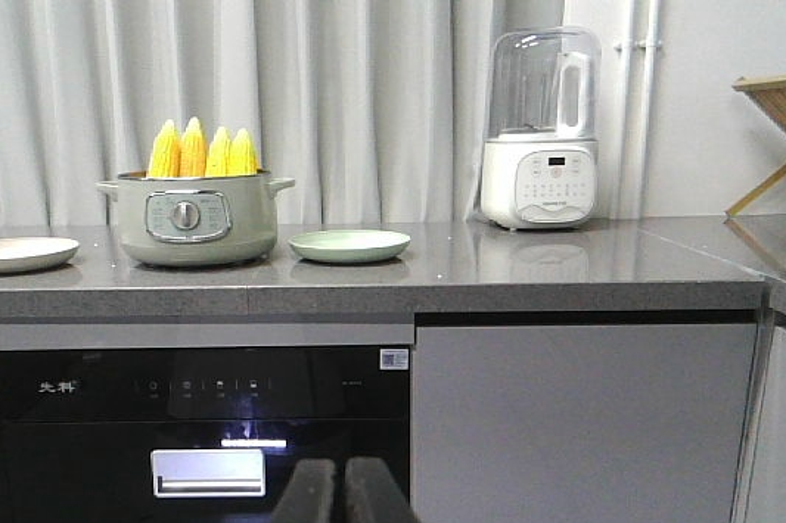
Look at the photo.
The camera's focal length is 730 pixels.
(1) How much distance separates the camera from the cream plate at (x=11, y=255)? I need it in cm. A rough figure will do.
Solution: That's 117 centimetres.
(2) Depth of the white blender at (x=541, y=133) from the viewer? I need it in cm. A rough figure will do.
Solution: I'd say 138 centimetres.
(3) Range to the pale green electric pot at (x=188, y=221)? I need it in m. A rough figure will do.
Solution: 1.03 metres or so.
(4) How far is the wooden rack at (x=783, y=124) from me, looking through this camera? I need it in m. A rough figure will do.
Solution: The depth is 1.35 metres.
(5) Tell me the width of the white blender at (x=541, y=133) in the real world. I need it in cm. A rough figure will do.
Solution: Looks like 22 centimetres.
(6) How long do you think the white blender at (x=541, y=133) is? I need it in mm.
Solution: Around 379 millimetres long.
